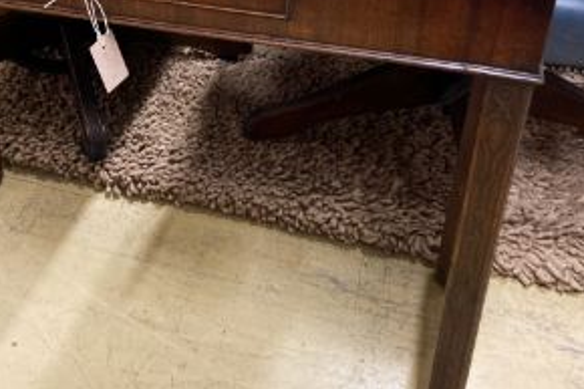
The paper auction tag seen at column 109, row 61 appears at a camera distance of 1.49 m.
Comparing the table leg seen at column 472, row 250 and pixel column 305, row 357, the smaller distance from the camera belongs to the table leg seen at column 472, row 250.
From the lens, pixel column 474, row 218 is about 1.42 m away.
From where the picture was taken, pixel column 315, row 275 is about 1.90 m away.
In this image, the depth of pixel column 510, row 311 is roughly 1.83 m.
